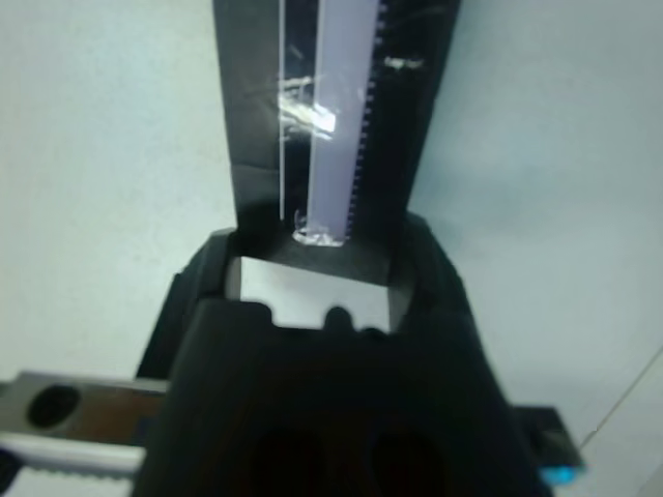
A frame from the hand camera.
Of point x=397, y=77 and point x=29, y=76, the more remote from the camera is point x=29, y=76.
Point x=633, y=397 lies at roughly 0.157 meters from the camera.
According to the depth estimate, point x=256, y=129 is 0.085 meters from the camera.
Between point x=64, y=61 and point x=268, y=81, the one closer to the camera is point x=268, y=81.
